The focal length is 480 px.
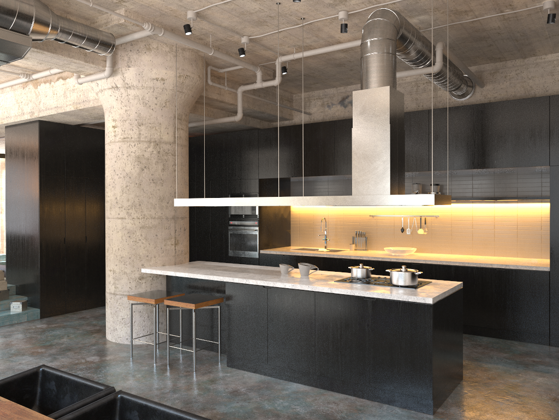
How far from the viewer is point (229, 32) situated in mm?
5853

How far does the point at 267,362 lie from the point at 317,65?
4.45 m

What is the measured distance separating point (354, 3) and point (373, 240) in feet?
13.9

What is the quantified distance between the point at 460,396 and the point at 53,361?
4.22 metres

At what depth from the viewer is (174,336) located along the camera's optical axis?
6.02m

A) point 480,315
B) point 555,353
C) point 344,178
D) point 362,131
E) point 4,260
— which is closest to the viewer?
point 362,131

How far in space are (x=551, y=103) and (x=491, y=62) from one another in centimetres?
156

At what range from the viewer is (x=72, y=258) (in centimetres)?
780

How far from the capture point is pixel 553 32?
5884 millimetres

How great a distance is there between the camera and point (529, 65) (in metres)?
6.87

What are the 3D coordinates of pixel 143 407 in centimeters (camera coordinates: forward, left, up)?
(237, 67, -97)

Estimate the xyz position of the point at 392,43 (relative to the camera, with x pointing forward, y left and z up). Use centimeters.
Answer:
(452, -105, 155)

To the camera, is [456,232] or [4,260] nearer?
[456,232]

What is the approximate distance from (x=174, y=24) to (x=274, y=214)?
13.0 feet

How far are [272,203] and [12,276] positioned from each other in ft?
16.9

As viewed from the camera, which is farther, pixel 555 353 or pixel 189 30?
pixel 555 353

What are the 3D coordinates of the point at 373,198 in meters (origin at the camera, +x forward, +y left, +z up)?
(4.41, -0.85, 0.11)

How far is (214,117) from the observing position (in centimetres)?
801

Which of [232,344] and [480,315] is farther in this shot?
[480,315]

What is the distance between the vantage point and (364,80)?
15.0 ft

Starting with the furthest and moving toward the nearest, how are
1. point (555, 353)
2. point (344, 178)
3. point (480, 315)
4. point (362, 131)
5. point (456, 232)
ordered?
point (344, 178), point (456, 232), point (480, 315), point (555, 353), point (362, 131)

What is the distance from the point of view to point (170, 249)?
6139 millimetres

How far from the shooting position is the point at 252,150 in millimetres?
8347
